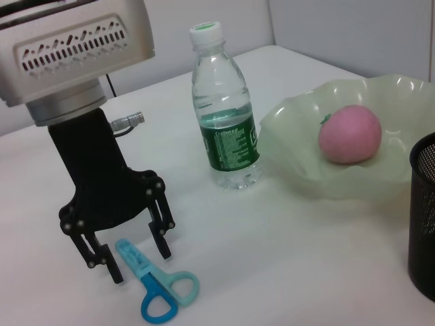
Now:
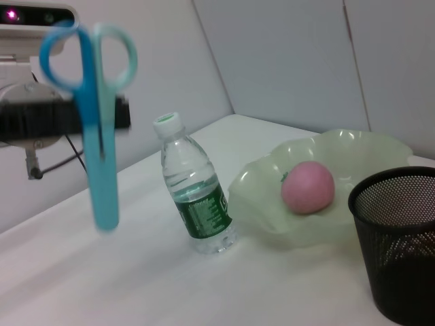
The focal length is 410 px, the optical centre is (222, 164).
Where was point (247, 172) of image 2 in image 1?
[284, 107]
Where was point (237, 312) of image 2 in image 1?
[251, 255]
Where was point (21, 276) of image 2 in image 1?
[30, 178]
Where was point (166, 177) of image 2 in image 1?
[194, 97]
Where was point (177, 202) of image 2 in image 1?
[203, 127]
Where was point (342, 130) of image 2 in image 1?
[401, 77]
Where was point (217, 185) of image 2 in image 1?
[250, 116]
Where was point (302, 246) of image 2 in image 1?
[333, 198]
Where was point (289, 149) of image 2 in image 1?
[335, 90]
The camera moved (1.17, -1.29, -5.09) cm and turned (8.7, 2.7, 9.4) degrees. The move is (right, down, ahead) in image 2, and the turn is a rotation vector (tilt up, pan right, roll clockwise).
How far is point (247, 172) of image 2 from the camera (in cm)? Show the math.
Match in image 1: (284, 107)
Lens distortion: small
Corrected for the turn = (284, 107) rotated by (-8.7, -2.7, -9.4) degrees = (259, 162)
Disparity in x = 259 − 247 = 12 px
Pixels from centre = 259 − 222 = 37 px
Depth = (focal length × move right − pixels from centre × move ahead) ÷ disparity = (410 × 1.17 − 37 × (-5.09)) ÷ 12 = (479.7 − (-188.33)) ÷ 12 = 668.03 ÷ 12 = 55.7 cm
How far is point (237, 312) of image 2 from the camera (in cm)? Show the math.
Match in image 1: (251, 255)
Lens distortion: small
Corrected for the turn = (251, 255) rotated by (-8.7, -2.7, -9.4) degrees = (253, 318)
Disparity in x = 253 − 237 = 16 px
Pixels from centre = 253 − 222 = 31 px
Depth = (focal length × move right − pixels from centre × move ahead) ÷ disparity = (410 × 1.17 − 31 × (-5.09)) ÷ 16 = (479.7 − (-157.79)) ÷ 16 = 637.49 ÷ 16 = 39.8 cm
